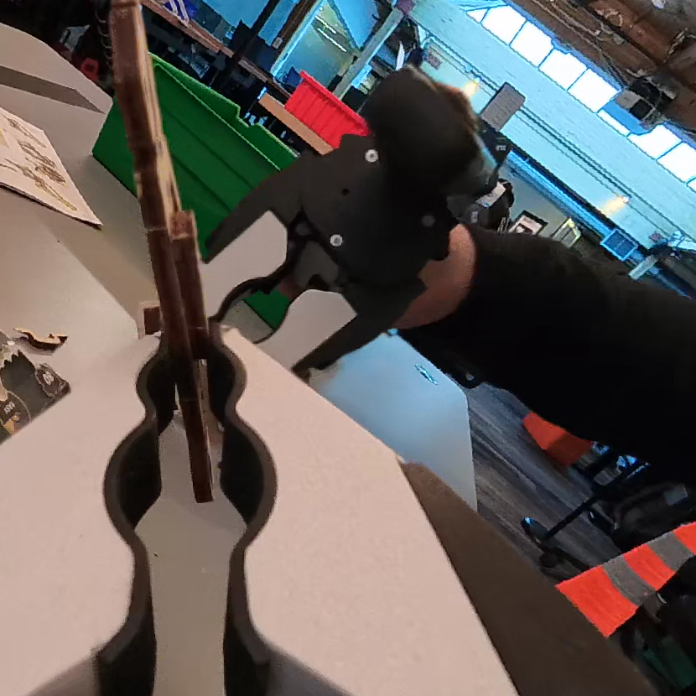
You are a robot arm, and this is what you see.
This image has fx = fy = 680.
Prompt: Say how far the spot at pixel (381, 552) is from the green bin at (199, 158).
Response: 54.6 centimetres

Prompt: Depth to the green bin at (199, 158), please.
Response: 57.8 centimetres

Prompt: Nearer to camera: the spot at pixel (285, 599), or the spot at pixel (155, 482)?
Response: The spot at pixel (285, 599)

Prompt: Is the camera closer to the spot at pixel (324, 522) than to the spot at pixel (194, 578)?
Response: Yep

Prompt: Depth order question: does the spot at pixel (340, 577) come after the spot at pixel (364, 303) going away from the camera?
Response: Nope

